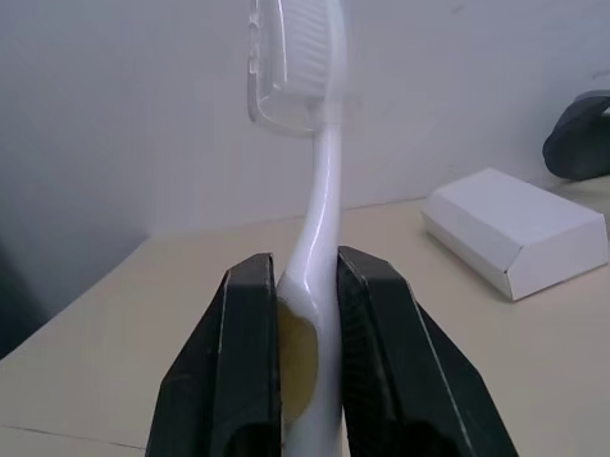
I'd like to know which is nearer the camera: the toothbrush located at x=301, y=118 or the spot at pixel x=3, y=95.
Looks like the toothbrush located at x=301, y=118.
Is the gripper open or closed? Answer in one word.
Closed
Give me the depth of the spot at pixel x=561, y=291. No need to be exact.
35 cm, roughly.
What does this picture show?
A white toothbrush with a clear cover over its bristles stands upright between two dark gripper fingers, with a white box and a dark object behind it on a pale surface.
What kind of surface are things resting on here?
A plain, pale beige tabletop
